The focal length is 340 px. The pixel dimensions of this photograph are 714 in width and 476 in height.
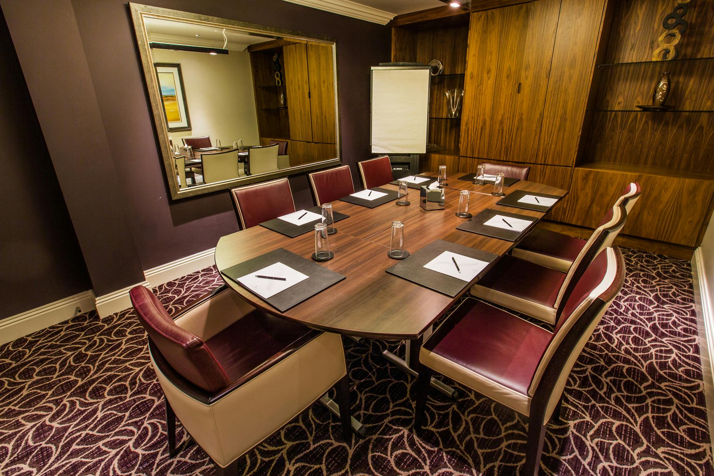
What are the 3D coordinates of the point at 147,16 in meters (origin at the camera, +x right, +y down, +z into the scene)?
(-1.38, -1.46, 2.27)

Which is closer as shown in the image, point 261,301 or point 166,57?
point 261,301

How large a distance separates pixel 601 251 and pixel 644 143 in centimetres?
279

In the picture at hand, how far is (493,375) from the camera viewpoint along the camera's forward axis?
1191 mm

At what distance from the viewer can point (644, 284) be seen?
2.60 m

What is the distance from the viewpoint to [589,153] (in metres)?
3.49

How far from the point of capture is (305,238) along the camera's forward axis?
1728 mm

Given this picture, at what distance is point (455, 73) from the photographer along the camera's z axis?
4.11 metres

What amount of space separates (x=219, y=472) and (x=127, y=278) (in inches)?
73.4

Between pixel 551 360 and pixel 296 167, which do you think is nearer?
pixel 551 360

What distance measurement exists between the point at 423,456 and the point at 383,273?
30.5 inches

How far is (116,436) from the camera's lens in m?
1.53

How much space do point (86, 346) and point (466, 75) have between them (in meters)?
3.99

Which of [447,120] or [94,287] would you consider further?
[447,120]

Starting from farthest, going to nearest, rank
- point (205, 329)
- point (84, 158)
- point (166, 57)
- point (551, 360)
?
point (166, 57)
point (84, 158)
point (205, 329)
point (551, 360)

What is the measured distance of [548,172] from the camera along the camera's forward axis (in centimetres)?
339

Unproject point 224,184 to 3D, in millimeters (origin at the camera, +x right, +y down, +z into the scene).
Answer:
(-1130, -454, 2934)

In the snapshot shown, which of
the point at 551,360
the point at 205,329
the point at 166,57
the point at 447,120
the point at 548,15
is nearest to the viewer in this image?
the point at 551,360

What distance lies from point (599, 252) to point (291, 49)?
3.15 metres

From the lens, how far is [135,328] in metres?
2.28

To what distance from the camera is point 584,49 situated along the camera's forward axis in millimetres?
2943

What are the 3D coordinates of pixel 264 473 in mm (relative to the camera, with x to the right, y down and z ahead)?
(-368, 937, 1365)

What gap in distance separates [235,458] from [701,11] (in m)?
4.33
